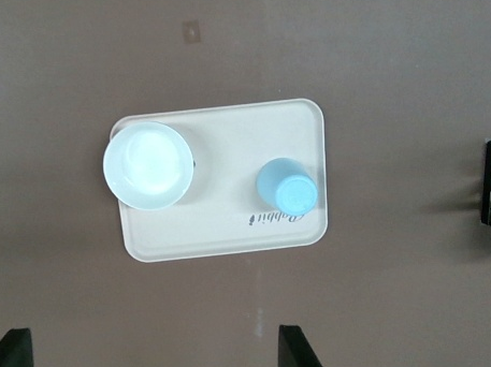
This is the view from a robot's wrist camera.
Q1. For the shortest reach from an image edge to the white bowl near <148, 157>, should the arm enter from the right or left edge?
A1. Left

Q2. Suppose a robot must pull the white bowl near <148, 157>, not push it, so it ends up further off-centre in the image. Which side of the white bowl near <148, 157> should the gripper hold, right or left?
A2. Left

